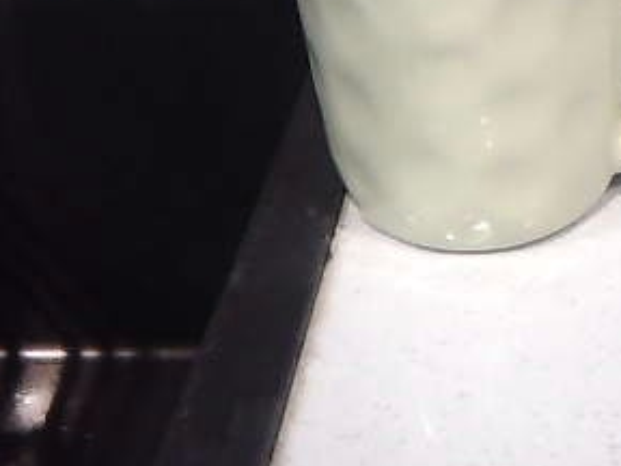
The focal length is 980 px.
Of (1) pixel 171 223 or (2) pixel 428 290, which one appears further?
(1) pixel 171 223

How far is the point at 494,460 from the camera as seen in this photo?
0.211m

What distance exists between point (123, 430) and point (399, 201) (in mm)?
289

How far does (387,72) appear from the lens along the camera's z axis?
234 millimetres

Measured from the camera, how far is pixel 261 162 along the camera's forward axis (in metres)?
0.459

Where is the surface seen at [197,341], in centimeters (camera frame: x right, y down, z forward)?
(-5.8, 5.6, 53.3)

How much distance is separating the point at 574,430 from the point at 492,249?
0.063 meters

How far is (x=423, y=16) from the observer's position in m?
0.218

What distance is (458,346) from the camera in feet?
0.786

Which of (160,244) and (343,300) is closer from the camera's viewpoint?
(343,300)

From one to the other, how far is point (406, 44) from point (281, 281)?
2.94 inches

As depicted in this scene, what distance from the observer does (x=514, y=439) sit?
0.215 meters

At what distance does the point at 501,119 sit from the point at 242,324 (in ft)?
0.270

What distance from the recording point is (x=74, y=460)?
0.500 m

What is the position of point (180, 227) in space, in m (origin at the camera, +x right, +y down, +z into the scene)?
(-0.062, -0.003, 0.492)

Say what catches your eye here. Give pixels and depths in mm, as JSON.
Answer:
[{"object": "cream dimpled mug", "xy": [466, 44], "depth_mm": 220}]

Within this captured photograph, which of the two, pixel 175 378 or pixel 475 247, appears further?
pixel 175 378

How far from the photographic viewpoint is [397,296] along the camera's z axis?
0.845ft
